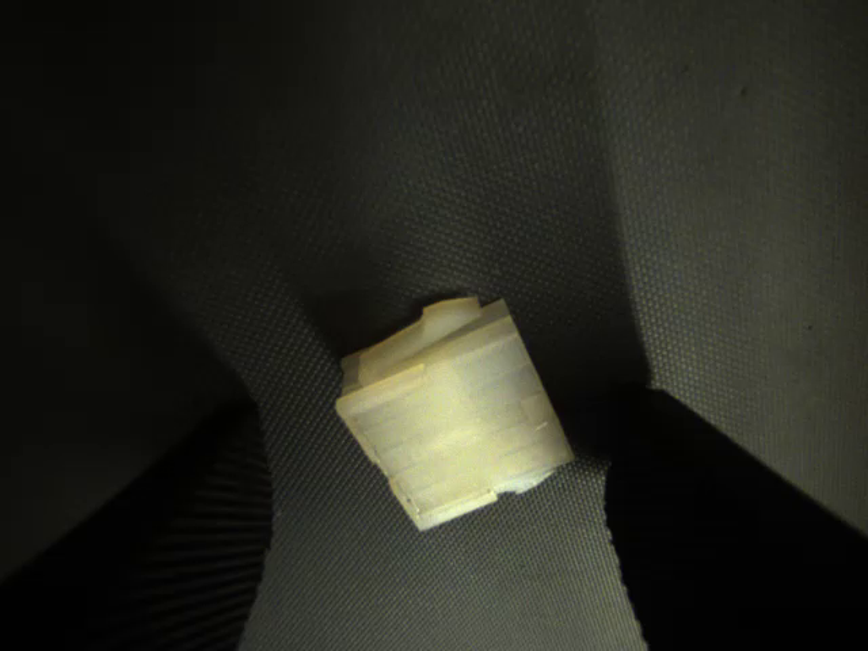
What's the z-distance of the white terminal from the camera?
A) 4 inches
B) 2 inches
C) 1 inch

A

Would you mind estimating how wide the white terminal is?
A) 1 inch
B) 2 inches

A

